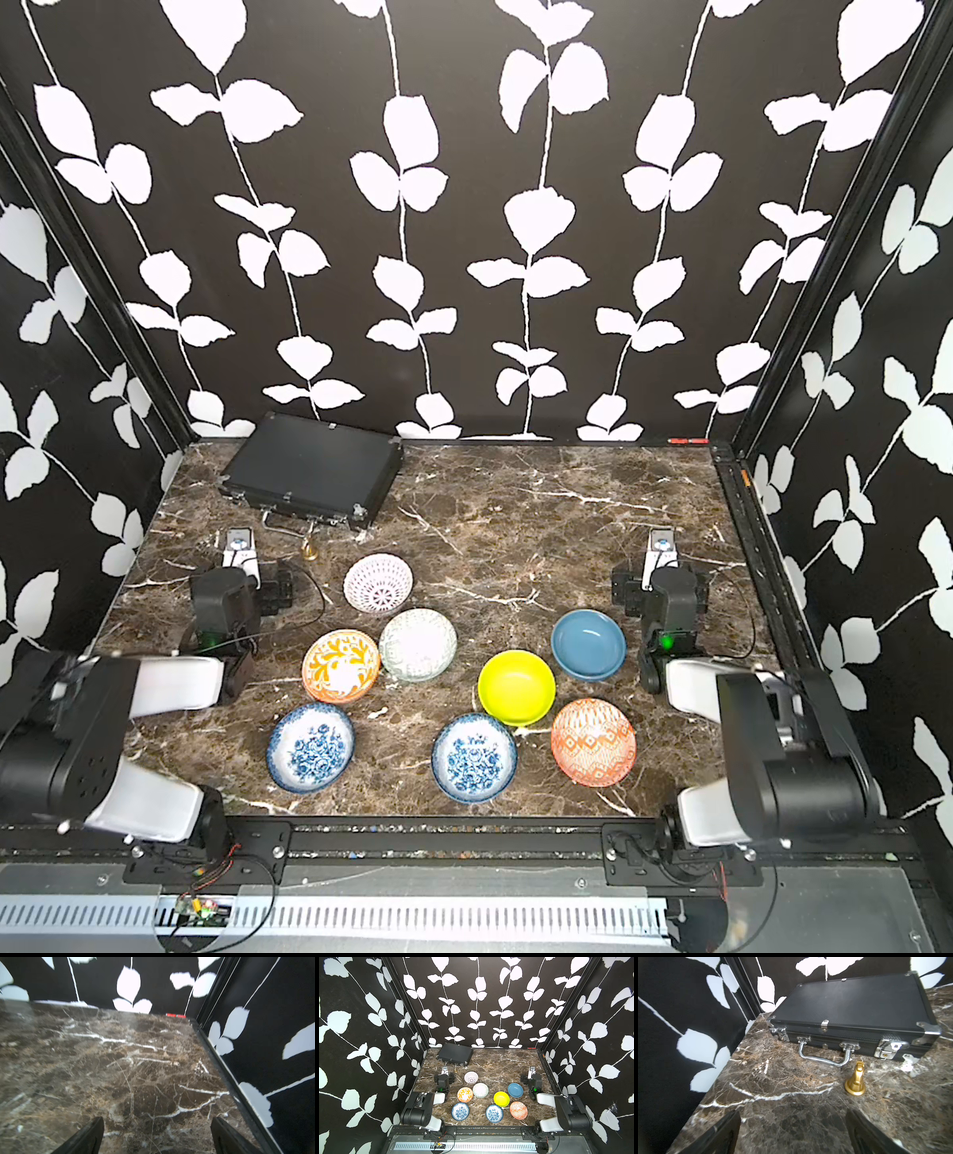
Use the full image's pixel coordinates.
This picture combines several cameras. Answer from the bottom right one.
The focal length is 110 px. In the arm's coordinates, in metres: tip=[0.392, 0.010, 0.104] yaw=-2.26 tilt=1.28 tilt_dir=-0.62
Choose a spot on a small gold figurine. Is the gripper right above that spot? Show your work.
Small gold figurine: at (855, 1081)
Where the gripper would land: (807, 1137)
Offset right in the image: about 0.076 m
Offset up in the image: about 0.047 m
Image right, in the arm's axes = (cos(yaw), sin(yaw)) = (cos(-2.26), sin(-2.26)) = (-0.636, -0.772)
Image up, in the arm's axes = (-sin(yaw), cos(yaw)) = (0.772, -0.636)
Move = offset right * image right + offset up * image up = 0.076 * (-0.636, -0.772) + 0.047 * (0.772, -0.636) = (-0.012, -0.089) m
Target = tip + move = (0.392, 0.010) + (-0.012, -0.089) = (0.380, -0.079) m
Length of the move = sqrt((-0.012)^2 + (-0.089)^2) = 0.090 m
Lined up (within 0.02 m)? 0.090 >= 0.02, so no
